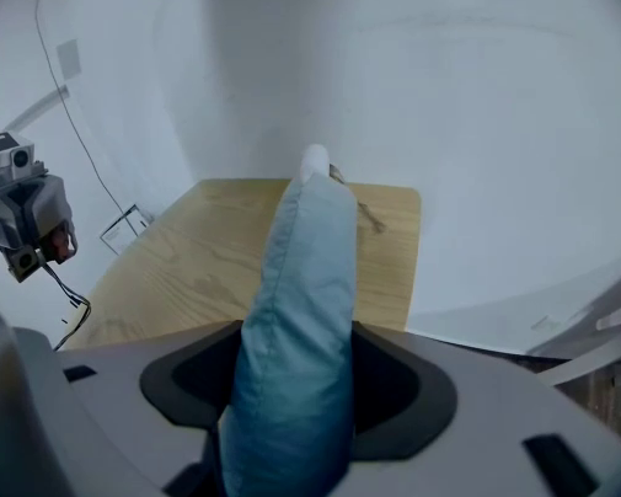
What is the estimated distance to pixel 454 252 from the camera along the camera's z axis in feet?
1.162

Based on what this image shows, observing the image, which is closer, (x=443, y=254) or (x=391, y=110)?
(x=391, y=110)

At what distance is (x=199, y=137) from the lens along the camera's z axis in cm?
39.6

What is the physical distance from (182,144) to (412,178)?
1.977ft

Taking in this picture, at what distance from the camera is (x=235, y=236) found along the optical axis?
1.119 feet

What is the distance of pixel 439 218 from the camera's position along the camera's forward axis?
31.2cm

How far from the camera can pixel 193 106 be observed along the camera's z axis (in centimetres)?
32.2

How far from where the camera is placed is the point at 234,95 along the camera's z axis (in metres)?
0.276

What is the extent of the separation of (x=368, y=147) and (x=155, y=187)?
81.6 centimetres

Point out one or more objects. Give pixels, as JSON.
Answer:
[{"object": "umbrella", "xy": [301, 340]}]

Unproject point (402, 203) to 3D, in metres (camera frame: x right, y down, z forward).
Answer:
(0.154, -0.073, 0.289)

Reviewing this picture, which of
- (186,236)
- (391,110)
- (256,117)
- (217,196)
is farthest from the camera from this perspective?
(217,196)

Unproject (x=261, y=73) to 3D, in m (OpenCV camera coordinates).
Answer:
(-0.079, -0.290, 0.228)

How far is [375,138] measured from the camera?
0.839 feet

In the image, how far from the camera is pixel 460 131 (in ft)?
0.622

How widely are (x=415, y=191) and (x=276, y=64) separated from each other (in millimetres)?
312

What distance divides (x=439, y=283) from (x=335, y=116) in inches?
18.32
